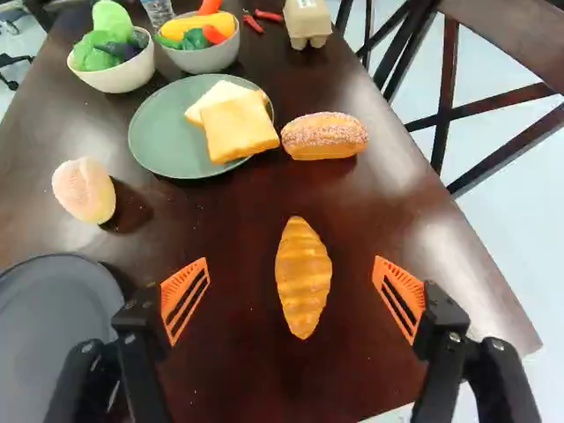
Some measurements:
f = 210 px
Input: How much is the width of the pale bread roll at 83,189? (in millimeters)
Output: 96 millimeters
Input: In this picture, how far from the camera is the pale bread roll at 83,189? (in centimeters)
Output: 27.3 centimeters
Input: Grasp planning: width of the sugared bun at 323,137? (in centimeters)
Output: 6.8 centimeters
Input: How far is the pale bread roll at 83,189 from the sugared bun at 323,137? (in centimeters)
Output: 33.5 centimeters
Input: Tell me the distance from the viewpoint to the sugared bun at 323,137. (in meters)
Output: 0.305 meters
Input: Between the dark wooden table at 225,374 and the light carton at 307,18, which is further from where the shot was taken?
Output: The light carton
